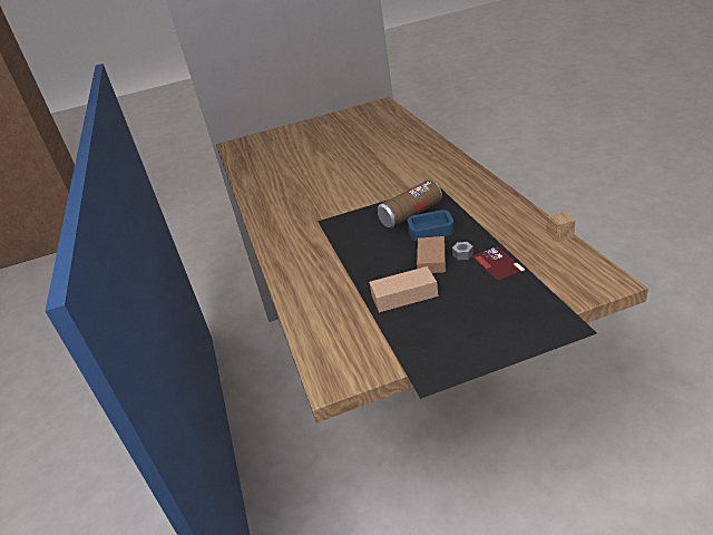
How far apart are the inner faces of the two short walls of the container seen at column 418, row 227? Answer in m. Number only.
0.07
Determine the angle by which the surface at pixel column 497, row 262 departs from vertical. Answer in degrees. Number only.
90
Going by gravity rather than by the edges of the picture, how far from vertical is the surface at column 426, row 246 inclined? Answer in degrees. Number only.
90
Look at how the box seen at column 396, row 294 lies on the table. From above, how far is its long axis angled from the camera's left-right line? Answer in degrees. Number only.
13
